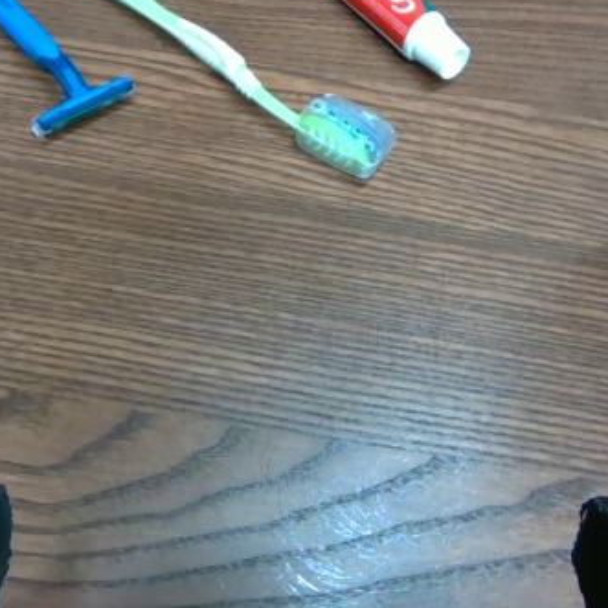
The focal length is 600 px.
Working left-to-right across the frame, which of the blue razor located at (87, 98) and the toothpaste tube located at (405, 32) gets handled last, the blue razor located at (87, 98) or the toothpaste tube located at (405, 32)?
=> the toothpaste tube
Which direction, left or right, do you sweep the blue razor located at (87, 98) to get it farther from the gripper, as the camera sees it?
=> left
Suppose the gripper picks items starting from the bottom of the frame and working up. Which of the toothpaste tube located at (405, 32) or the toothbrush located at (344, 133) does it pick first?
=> the toothbrush
